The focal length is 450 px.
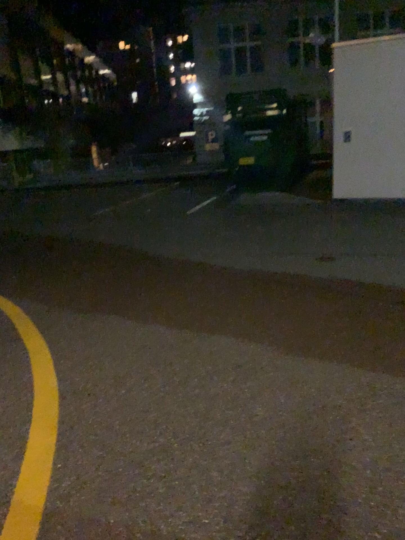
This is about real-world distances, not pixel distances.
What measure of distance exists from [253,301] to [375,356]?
5.05ft

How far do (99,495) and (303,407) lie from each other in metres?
1.23

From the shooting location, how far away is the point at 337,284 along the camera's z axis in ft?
15.9

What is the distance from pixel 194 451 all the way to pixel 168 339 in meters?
1.49

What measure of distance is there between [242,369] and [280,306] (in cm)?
135

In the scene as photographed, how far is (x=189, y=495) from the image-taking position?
6.58ft

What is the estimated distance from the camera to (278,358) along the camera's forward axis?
10.8ft

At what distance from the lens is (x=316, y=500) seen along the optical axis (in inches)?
75.9

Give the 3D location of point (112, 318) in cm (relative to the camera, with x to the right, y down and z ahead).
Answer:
(-86, 52, 431)

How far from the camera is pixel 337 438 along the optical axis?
2324 mm

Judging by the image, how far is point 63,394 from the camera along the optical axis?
2971 millimetres

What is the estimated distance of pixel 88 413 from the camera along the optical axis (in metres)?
2.72

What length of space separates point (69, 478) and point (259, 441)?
3.16ft

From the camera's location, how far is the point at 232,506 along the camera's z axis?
193 cm

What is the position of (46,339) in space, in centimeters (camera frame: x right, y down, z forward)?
(-136, 66, 395)

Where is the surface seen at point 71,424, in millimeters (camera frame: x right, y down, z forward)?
(-757, 933, 2625)

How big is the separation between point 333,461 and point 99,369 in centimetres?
180

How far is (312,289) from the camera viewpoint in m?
4.81

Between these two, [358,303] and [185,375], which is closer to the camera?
[185,375]
